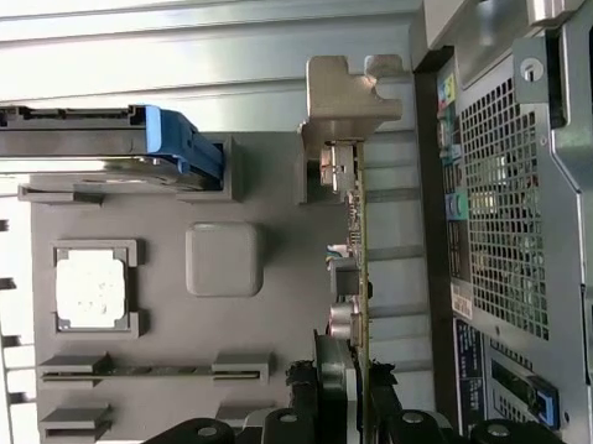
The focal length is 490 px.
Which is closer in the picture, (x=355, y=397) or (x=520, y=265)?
(x=355, y=397)

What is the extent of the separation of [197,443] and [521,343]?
0.17 meters

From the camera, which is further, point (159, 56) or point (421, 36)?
point (159, 56)

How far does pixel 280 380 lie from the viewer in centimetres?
32.7

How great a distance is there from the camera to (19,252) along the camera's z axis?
13.32 inches

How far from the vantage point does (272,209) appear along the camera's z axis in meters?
0.33

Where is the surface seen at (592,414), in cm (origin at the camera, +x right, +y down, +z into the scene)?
(10.3, 6.7, 16.3)

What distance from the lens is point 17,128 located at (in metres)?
0.18

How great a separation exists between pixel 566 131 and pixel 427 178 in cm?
13.6

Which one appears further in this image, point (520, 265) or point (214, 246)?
point (520, 265)

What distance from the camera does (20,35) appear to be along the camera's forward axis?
1.113 ft

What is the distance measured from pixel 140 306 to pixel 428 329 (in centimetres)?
19.6

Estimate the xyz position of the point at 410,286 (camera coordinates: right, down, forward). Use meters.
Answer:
(0.078, 0.044, 0.331)

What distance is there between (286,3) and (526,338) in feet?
0.85

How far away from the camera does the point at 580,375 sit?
6.60 inches

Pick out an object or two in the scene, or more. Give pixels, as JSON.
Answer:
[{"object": "gpu", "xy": [354, 226]}]

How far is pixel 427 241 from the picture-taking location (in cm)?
31.4

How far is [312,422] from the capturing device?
0.11 metres
